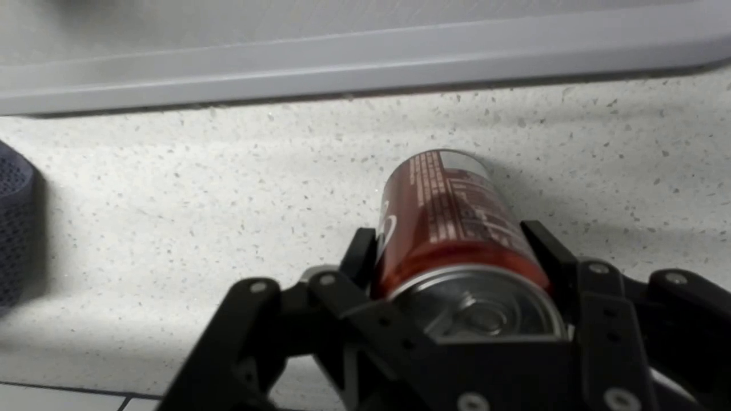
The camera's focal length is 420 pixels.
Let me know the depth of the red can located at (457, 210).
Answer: 5.5 inches, roughly.
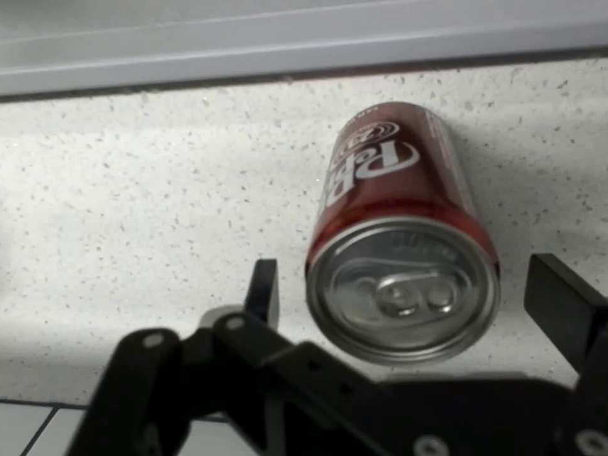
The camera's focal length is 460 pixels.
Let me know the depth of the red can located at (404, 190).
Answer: 5.0 inches, roughly.
